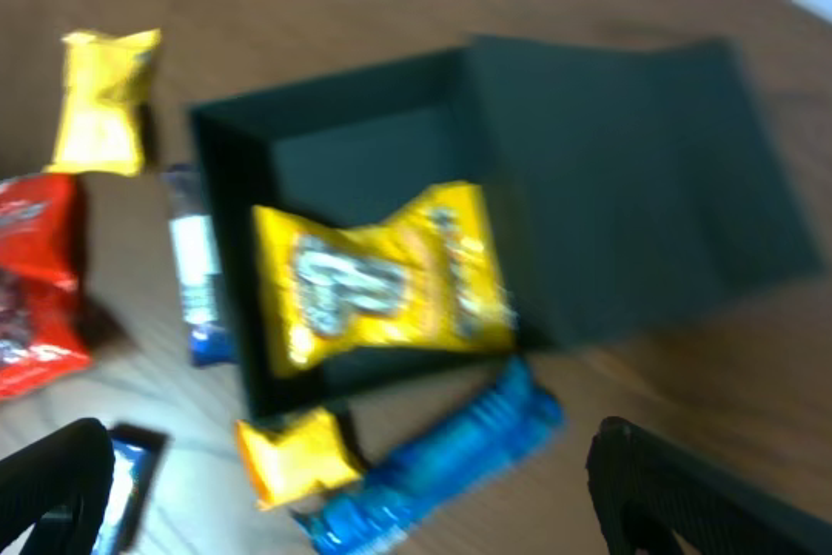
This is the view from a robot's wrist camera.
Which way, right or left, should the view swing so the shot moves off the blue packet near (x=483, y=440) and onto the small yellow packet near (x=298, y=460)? left
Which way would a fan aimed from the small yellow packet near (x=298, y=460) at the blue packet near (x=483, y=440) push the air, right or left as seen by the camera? right
